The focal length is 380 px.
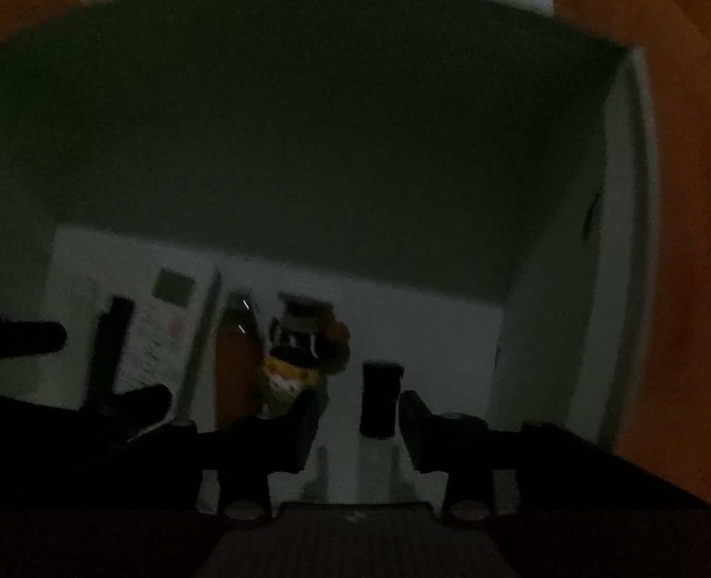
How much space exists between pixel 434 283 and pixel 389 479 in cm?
11.3

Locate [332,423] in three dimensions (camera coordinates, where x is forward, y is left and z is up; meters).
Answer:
(0.202, 0.013, -0.074)

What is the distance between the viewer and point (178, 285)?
205 millimetres

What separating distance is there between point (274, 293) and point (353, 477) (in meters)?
0.113

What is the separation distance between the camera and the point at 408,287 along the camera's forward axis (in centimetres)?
20.5

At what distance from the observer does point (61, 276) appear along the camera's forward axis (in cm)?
21.2

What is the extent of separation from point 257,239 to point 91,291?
4.81 inches

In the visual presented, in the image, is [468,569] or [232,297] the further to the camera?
[232,297]

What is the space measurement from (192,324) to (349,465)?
11.9cm

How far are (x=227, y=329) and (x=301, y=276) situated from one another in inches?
1.93

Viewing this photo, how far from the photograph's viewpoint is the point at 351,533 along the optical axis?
5.0 cm

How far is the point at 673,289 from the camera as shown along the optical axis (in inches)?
6.92

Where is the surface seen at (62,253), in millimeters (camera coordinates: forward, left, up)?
(214, 207, 28)

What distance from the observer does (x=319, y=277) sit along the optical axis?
0.207 m

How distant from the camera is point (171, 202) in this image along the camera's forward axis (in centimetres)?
20.4

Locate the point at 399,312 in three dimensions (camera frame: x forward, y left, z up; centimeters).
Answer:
(20.4, -2.3, -1.2)

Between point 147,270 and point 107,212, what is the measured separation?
0.053m

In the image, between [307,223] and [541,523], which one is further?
[307,223]

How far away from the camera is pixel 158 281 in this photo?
0.206 meters

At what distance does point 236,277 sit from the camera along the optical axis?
20.8 centimetres

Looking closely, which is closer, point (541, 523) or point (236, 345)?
point (541, 523)
